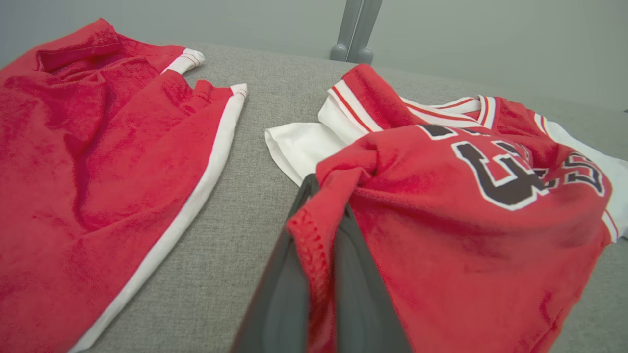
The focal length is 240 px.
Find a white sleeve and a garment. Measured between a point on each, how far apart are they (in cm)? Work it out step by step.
White sleeve: at (301, 142), depth ≈ 19.1 cm
Garment: at (116, 143), depth ≈ 16.9 cm
Difference in the image plane ≈ 13.4 cm
Depth difference = 19.1 - 16.9 = 2.2 cm
Total distance = √(difference in the image plane² + depth difference²) = √(13.4² + 2.2²) = 13.6 cm
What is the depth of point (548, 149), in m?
0.195
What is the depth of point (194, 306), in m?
0.129
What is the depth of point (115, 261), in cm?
12.5
